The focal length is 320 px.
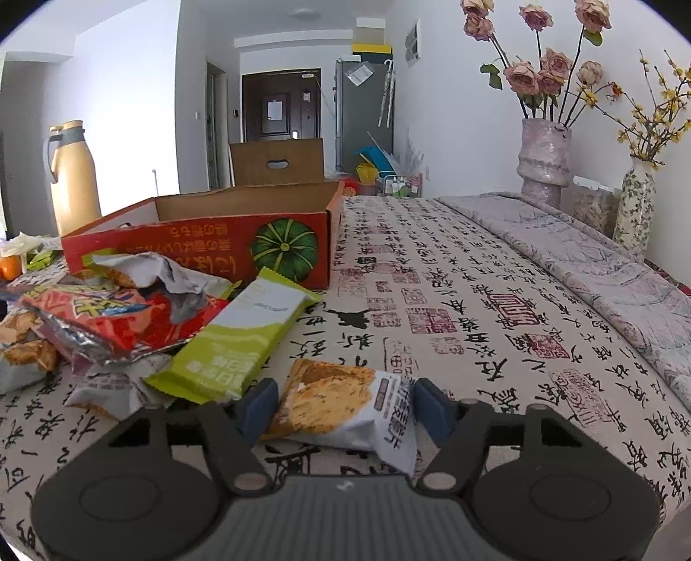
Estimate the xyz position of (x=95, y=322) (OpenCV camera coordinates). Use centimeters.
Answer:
(-10.5, 0.4, 10.4)

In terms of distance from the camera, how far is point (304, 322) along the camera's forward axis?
23.6 centimetres

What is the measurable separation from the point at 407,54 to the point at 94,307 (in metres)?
2.728

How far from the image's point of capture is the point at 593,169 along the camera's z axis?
504 mm

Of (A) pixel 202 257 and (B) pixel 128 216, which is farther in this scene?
(B) pixel 128 216

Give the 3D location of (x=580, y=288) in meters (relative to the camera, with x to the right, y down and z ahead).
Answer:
(0.243, -0.024, 0.270)

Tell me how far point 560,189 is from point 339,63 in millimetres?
2821

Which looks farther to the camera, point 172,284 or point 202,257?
point 202,257

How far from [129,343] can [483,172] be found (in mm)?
1346

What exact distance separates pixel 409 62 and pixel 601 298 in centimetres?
258.3

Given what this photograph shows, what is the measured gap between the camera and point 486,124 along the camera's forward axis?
104.2 centimetres

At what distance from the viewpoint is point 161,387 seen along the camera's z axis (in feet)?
0.440

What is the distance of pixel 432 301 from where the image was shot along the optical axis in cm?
26.2

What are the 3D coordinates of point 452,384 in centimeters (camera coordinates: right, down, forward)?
(6.0, 4.2, 17.4)

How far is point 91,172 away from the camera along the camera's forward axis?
566 millimetres

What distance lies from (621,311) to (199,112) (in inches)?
144.19

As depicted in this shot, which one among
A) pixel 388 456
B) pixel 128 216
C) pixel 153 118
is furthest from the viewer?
pixel 153 118

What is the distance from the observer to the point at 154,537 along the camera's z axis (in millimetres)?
36

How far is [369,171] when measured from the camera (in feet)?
8.346

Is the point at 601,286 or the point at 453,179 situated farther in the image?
the point at 453,179

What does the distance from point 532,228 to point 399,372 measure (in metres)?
0.490

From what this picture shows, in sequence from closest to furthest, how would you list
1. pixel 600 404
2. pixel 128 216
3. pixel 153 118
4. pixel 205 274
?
pixel 600 404 < pixel 205 274 < pixel 128 216 < pixel 153 118

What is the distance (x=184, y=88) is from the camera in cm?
217.7
